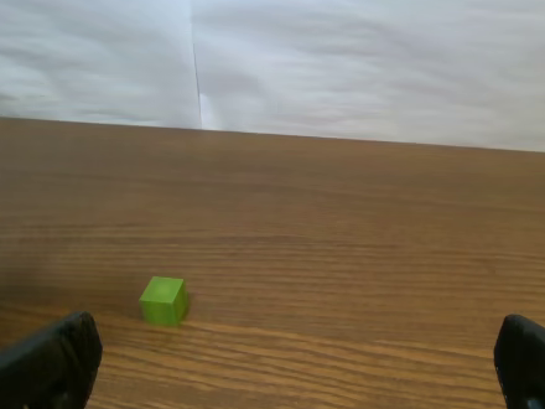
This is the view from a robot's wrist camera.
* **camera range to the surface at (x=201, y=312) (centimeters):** 33
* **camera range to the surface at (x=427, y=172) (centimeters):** 53
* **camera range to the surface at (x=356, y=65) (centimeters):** 58
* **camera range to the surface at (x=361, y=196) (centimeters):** 49
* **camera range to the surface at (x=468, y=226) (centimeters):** 43
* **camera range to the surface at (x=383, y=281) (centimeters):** 36
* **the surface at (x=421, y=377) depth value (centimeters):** 27
